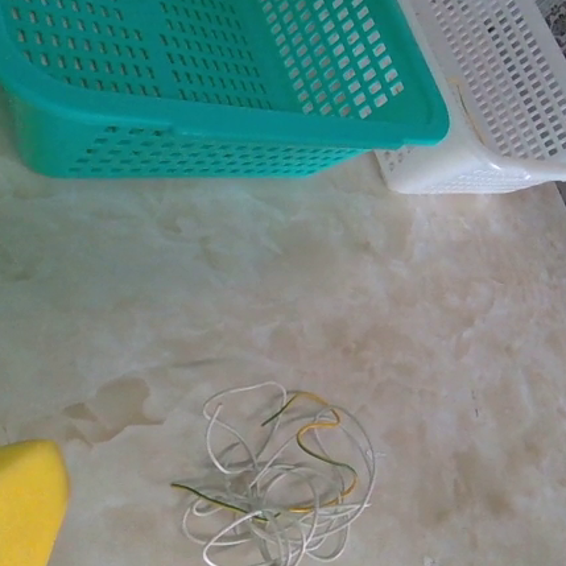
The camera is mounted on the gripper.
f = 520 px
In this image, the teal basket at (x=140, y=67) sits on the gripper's left.
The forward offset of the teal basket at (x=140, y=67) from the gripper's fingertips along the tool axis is twenty-nine centimetres.
